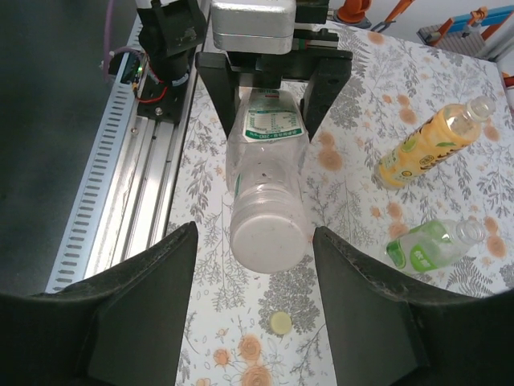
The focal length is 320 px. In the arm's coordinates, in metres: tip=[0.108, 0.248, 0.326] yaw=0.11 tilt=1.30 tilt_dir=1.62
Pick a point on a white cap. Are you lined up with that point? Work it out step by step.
White cap: at (268, 224)
Going straight down, the gripper lands at: (254, 233)
Error right in the image ≈ 0.005 m
Error up in the image ≈ 0.003 m
Image right, in the arm's axes = (cos(yaw), sin(yaw)) = (cos(0.11), sin(0.11)) = (0.994, 0.110)
Image up, in the arm's axes = (-sin(yaw), cos(yaw)) = (-0.110, 0.994)
Move = error right * image right + error up * image up = 0.005 * (0.994, 0.110) + 0.003 * (-0.110, 0.994) = (0.005, 0.004) m
Target = tip + move = (0.108, 0.248) + (0.005, 0.004) = (0.113, 0.252) m
Length of the move = sqrt(0.005^2 + 0.004^2) = 0.006 m
Lined up (within 0.02 m)? 0.006 < 0.02, so yes
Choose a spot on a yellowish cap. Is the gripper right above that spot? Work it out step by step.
Yellowish cap: at (281, 323)
Going straight down, the gripper lands at: (254, 233)
Error right in the image ≈ 0.107 m
Error up in the image ≈ -0.029 m
Image right, in the arm's axes = (cos(yaw), sin(yaw)) = (cos(0.11), sin(0.11)) = (0.994, 0.110)
Image up, in the arm's axes = (-sin(yaw), cos(yaw)) = (-0.110, 0.994)
Move = error right * image right + error up * image up = 0.107 * (0.994, 0.110) + (-0.029) * (-0.110, 0.994) = (0.110, -0.017) m
Target = tip + move = (0.108, 0.248) + (0.110, -0.017) = (0.218, 0.231) m
Length of the move = sqrt(0.110^2 + (-0.017)^2) = 0.111 m
Lined up (within 0.02 m)? 0.111 >= 0.02, so no
